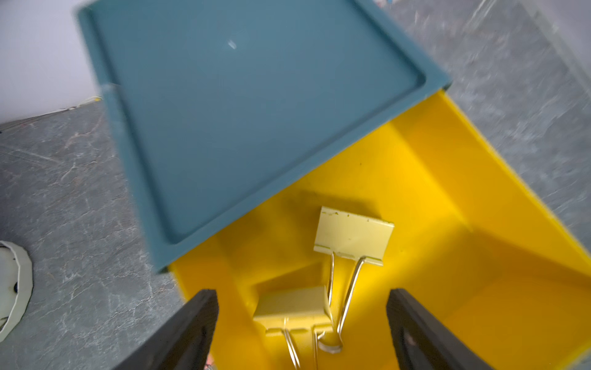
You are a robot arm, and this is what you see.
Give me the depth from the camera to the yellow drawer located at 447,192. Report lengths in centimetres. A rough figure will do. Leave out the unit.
16

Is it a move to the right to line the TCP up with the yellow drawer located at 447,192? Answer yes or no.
Yes

